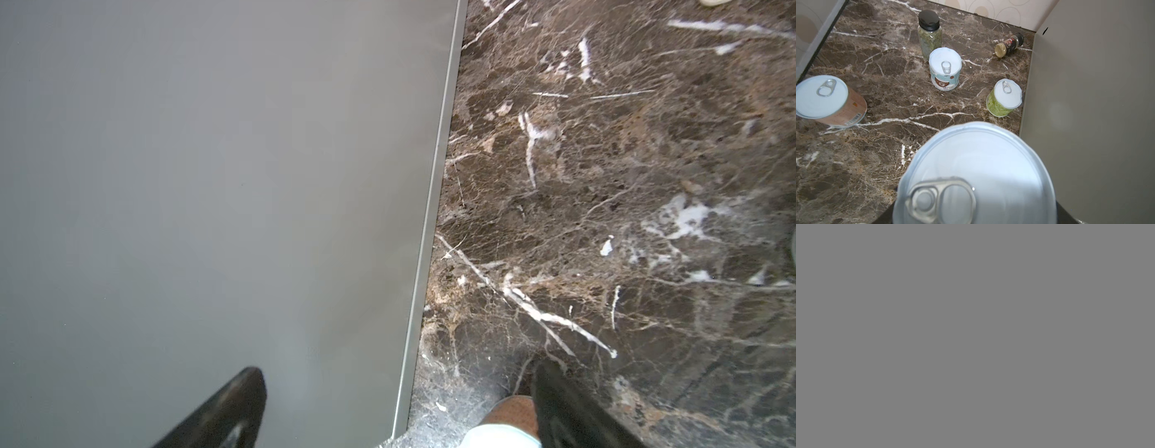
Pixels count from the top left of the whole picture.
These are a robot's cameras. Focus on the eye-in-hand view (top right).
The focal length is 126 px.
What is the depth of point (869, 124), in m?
0.268
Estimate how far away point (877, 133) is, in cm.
26.6
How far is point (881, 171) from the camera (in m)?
0.246
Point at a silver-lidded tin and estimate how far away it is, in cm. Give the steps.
Location: (976, 164)
Edges: (905, 172), (1047, 172)
Size in pixels = 1047 - 905 = 142 px
Actual size ≈ 8.4 cm
Depth = focal length × actual size / size in pixels = 126 × 8.4 / 142 = 7.5 cm
